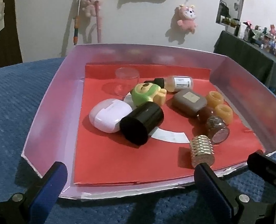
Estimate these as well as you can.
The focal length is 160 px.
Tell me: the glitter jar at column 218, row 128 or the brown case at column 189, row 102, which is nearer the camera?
glitter jar

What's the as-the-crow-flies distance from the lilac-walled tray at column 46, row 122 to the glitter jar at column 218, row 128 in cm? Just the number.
18.9

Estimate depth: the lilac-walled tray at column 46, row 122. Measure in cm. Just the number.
12.1

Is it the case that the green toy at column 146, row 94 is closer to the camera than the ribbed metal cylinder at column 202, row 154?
Nope.

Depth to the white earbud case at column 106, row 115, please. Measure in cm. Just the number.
17.9

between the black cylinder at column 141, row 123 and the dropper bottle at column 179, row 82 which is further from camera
dropper bottle

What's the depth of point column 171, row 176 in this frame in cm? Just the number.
15.1

